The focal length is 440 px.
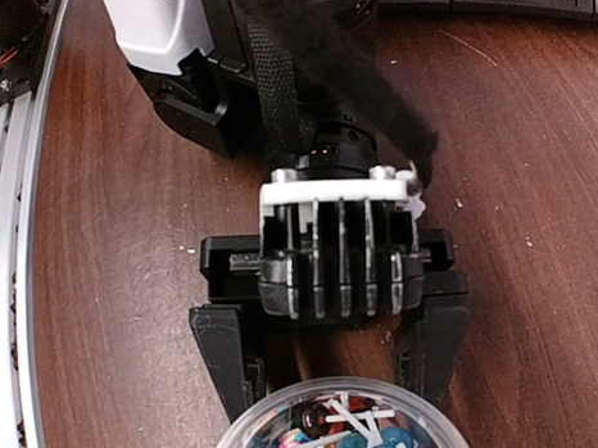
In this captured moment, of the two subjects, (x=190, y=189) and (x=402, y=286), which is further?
(x=190, y=189)

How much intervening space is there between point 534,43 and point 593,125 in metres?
0.087

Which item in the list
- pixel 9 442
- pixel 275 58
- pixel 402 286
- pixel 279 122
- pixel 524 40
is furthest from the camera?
pixel 524 40

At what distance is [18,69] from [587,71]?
51.4 centimetres

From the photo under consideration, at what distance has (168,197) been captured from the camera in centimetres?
27.7

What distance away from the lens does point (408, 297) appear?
0.286ft

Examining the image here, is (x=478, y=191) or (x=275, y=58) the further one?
(x=478, y=191)

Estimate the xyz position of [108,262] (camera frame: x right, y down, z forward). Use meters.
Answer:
(-0.124, 0.023, 0.263)

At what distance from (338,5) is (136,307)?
0.655ft

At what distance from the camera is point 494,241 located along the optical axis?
230mm

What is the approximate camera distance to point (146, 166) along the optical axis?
291 millimetres

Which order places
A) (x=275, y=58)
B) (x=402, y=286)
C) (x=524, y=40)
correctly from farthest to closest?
(x=524, y=40), (x=275, y=58), (x=402, y=286)

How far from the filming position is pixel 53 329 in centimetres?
25.0

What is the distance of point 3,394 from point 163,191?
0.595 feet

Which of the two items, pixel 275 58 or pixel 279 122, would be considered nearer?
pixel 275 58

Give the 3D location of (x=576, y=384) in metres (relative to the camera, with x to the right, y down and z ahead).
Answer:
(0.148, 0.085, 0.189)

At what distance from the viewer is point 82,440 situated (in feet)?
0.711

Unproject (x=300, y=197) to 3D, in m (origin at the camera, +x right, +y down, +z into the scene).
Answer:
(0.000, -0.006, 0.095)

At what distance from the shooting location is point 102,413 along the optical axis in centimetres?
22.2

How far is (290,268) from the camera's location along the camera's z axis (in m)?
0.084

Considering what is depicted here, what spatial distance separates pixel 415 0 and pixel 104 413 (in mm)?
343

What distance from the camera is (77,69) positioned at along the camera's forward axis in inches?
14.06

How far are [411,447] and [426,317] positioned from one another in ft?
0.173
